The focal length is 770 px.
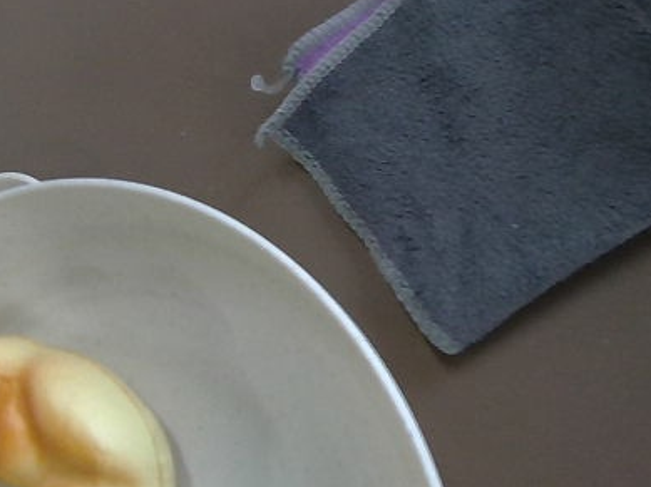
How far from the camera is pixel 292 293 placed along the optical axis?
18.4cm

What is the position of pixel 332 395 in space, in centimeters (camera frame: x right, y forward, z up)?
(0.2, 18.6, -3.6)

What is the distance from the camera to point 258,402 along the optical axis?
201 millimetres

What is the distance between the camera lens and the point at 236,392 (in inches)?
8.02

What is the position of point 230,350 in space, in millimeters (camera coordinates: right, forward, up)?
(-24, 202, -27)

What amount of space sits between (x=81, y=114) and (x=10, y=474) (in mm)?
186

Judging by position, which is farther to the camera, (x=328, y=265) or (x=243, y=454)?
(x=328, y=265)

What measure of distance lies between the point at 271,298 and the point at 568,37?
5.59 inches

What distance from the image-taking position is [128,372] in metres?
0.214

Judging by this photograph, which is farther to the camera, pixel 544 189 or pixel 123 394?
pixel 544 189

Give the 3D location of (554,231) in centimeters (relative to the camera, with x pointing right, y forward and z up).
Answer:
(7.4, 24.6, 0.4)

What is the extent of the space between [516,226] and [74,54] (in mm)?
214

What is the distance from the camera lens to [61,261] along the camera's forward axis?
0.212m

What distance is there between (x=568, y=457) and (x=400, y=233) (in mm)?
92

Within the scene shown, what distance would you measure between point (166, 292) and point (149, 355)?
1.9 centimetres

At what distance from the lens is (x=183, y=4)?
1.081ft

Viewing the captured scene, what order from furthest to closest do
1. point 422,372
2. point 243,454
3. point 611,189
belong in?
1. point 422,372
2. point 611,189
3. point 243,454

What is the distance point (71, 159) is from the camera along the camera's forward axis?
34.3cm

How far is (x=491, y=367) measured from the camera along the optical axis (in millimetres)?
257

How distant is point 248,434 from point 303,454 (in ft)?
0.055

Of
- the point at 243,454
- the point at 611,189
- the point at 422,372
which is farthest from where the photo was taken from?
the point at 422,372

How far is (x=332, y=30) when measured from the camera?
0.288m
